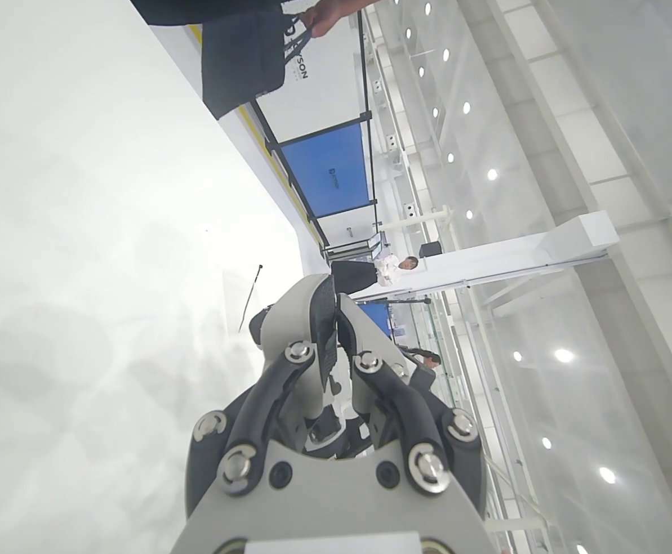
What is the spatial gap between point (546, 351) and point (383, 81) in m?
4.780

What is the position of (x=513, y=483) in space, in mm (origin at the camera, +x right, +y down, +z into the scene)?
(2632, 3047, 3580)

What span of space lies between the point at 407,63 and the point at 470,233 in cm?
331.5

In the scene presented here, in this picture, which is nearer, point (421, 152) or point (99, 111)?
point (99, 111)

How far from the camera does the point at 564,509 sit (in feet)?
9.061

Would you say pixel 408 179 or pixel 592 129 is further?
pixel 408 179

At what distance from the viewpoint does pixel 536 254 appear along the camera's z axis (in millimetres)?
2282

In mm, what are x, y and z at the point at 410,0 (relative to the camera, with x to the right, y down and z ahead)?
(1171, -4366, 4156)

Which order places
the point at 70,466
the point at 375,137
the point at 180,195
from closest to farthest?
the point at 70,466
the point at 180,195
the point at 375,137

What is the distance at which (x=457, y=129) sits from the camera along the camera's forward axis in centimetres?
384.1

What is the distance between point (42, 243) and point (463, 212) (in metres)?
4.523

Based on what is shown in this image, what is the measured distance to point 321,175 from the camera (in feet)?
8.728

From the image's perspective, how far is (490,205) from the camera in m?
3.407

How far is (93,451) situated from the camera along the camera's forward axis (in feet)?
0.511

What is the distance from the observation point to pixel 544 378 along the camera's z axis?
300.4cm

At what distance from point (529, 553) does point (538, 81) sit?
5793mm

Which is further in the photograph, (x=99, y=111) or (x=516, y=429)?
(x=516, y=429)

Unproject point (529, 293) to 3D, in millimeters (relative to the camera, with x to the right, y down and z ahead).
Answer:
(2308, 190, 3095)

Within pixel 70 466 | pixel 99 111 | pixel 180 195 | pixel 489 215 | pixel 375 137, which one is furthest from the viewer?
pixel 375 137

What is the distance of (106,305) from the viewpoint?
19.2 cm

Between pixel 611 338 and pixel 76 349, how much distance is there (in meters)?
3.313

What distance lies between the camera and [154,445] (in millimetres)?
201

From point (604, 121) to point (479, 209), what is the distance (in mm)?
1605
